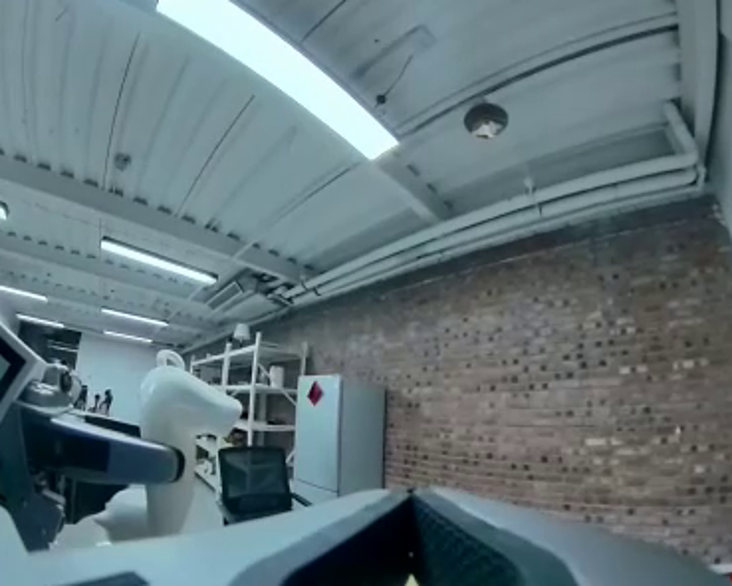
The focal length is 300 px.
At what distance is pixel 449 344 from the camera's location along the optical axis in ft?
7.07

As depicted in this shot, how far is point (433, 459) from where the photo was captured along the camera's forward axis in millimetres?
1933

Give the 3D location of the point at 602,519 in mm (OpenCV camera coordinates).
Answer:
(1290, 1246, 1059)

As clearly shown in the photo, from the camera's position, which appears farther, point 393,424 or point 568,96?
point 393,424

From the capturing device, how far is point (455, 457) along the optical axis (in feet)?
5.99

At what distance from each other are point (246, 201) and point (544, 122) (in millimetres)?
2231

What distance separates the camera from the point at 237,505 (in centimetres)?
153.0

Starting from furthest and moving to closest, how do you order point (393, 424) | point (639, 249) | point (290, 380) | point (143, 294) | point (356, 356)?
1. point (143, 294)
2. point (290, 380)
3. point (356, 356)
4. point (393, 424)
5. point (639, 249)

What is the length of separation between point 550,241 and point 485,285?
0.56 metres

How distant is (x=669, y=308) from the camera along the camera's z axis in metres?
1.19

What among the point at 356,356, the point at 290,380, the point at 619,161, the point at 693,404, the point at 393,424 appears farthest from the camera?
the point at 290,380

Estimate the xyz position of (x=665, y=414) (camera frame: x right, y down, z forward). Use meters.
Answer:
(1.588, 0.606, 1.037)

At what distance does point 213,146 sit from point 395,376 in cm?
217.6

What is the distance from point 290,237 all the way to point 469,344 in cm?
196.5

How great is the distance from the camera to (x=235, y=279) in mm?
3744

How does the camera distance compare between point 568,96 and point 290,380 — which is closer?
point 568,96

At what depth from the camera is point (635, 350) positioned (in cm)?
126.3

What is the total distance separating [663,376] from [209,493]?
14.541 feet

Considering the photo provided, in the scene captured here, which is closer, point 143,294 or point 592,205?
point 592,205

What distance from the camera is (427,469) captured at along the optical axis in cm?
193.9

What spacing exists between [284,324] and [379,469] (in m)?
2.37

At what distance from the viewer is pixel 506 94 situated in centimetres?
138.2

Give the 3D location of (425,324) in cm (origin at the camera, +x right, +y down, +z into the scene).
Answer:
(47.7, 25.3, 236.8)
